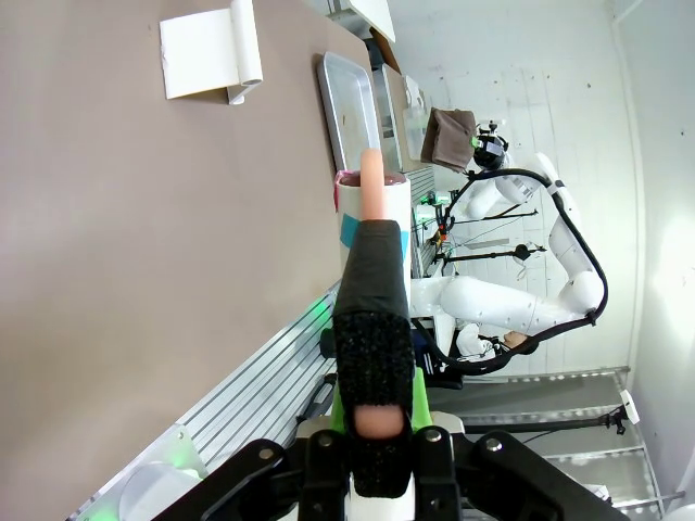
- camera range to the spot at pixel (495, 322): 1.0 meters
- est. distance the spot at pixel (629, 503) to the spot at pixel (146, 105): 3.3 meters
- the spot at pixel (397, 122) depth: 2.0 meters
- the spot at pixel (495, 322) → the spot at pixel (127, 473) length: 0.9 meters
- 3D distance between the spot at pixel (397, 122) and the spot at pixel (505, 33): 2.1 meters
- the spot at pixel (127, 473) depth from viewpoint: 0.4 meters
